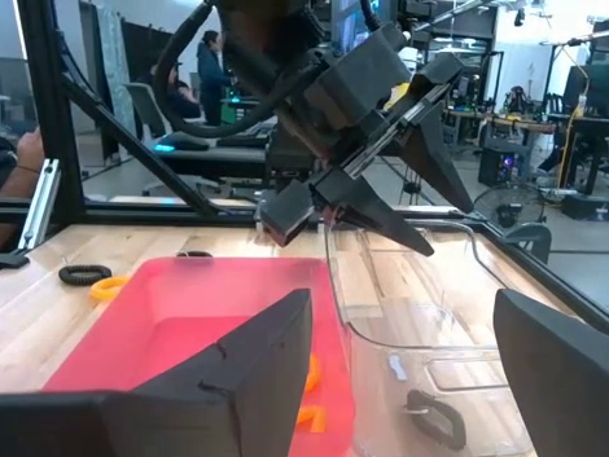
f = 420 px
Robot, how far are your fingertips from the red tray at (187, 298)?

393mm

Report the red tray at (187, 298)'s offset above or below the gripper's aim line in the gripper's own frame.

down by 163mm

